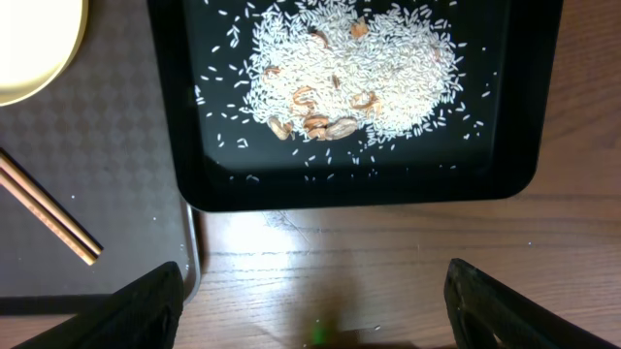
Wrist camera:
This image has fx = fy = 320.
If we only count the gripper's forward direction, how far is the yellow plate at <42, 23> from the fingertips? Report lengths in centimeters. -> It's 19 cm.
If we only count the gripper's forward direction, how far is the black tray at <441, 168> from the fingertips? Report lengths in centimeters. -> It's 18 cm.
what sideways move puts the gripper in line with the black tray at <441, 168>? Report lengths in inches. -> Close to 5 in to the right.
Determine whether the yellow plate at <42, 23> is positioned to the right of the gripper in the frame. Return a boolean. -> False
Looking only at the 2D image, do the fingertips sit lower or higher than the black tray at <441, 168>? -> In the 2D image, the fingertips appear lower than the black tray at <441, 168>.
